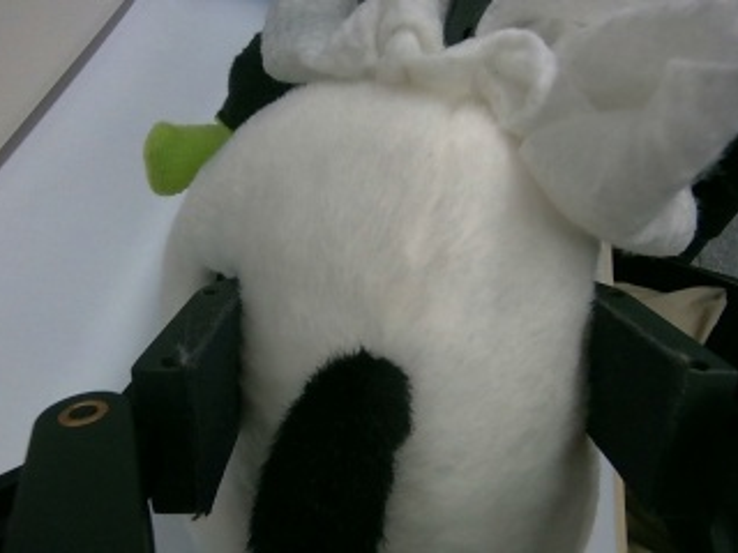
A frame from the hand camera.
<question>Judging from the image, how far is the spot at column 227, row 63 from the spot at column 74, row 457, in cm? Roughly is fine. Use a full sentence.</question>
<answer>In the real scene, the spot at column 227, row 63 and the spot at column 74, row 457 are separated by 28 centimeters, point to point.</answer>
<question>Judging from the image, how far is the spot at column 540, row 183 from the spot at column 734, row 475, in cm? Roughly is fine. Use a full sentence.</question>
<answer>In the real scene, the spot at column 540, row 183 and the spot at column 734, row 475 are separated by 5 centimeters, point to point.</answer>
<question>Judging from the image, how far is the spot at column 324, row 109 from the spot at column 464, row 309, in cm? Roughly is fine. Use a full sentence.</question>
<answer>In the real scene, the spot at column 324, row 109 and the spot at column 464, row 309 are separated by 4 centimeters, point to point.</answer>
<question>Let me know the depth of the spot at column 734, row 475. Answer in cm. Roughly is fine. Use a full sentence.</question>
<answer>From the viewpoint of this photo, the spot at column 734, row 475 is 7 centimeters away.</answer>
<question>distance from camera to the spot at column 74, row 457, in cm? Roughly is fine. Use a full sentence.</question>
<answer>In this image, the depth of the spot at column 74, row 457 is roughly 6 centimeters.</answer>
